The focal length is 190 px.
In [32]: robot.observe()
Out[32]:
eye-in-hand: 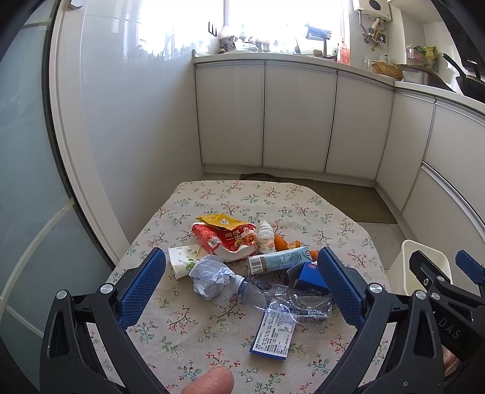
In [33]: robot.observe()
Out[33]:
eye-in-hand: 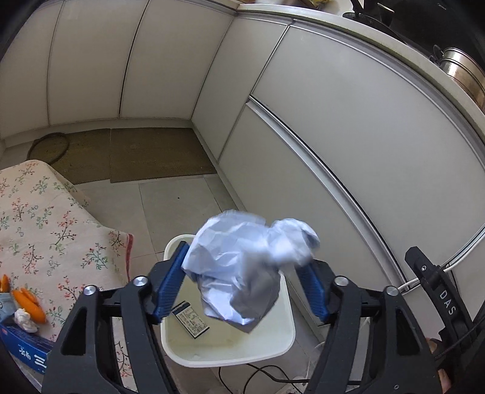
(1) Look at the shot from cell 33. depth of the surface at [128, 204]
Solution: 560 mm
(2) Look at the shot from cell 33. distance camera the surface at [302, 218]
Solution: 473 mm
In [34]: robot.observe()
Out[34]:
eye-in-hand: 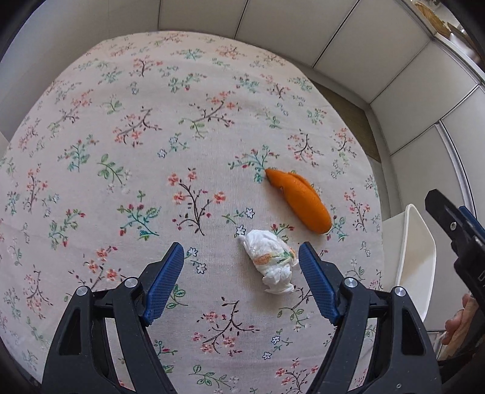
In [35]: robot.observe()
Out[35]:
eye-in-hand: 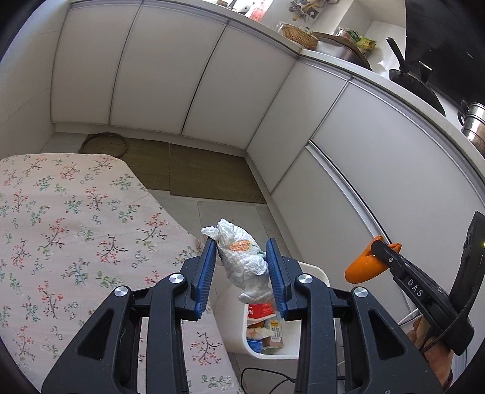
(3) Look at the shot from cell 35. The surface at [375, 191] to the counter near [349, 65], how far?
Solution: 463 mm
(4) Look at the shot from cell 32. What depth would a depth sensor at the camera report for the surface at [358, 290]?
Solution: 66 mm
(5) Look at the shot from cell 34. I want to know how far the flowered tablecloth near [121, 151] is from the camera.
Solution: 153 mm
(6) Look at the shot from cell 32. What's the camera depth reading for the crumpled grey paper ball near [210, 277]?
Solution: 283 mm
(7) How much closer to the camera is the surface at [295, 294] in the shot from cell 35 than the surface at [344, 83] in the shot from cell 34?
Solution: 651 mm
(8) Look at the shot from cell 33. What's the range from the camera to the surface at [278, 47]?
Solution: 432 mm
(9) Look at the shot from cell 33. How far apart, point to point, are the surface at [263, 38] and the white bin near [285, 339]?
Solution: 820 mm
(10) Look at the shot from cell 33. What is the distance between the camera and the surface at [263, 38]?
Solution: 461 mm
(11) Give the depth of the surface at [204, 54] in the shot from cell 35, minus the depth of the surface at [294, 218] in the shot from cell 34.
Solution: 442 mm
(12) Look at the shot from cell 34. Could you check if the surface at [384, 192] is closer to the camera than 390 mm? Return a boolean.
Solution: False
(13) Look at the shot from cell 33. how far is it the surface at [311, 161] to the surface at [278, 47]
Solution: 381 mm
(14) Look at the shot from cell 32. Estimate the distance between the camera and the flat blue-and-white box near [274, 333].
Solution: 229 mm
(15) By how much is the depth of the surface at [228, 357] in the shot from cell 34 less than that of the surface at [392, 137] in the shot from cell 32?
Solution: 683 mm
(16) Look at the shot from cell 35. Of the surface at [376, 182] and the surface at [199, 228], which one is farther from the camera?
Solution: The surface at [199, 228]
